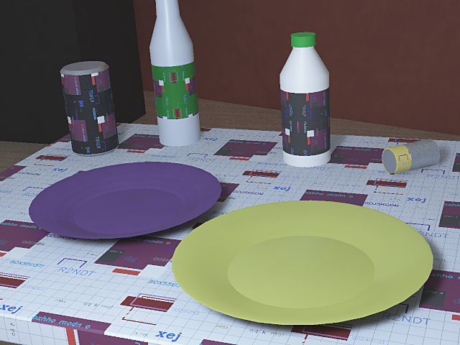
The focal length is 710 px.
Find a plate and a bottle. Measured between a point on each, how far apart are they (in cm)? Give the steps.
Plate: pixel (125, 200), depth ≈ 82.7 cm
Bottle: pixel (305, 105), depth ≈ 86.8 cm
Offset across the image ≈ 24.2 cm
Depth offset = 86.8 - 82.7 = 4.1 cm
Distance = √(offset across the image² + depth offset²) = √(24.2² + 4.1²) = 24.5 cm
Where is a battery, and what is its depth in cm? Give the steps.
Location: (410, 156)
Edge pixels: (382, 162), (439, 150)
Span in pixels = √((439 - 382)² + (162 - 150)²) = 58 px
Actual span ≈ 6.9 cm
Depth = focal length × actual span / span in pixels = 710 × 6.9 / 58 = 84.5 cm
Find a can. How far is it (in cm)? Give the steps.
Location: (90, 108)
Edge pixels: (83, 62), (96, 155)
Span in pixels = √((96 - 83)² + (155 - 62)²) = 94 px
Actual span ≈ 12.9 cm
Depth = focal length × actual span / span in pixels = 710 × 12.9 / 94 = 97.4 cm
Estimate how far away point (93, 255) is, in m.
0.711
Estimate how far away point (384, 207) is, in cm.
77.1
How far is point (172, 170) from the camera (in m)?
0.870
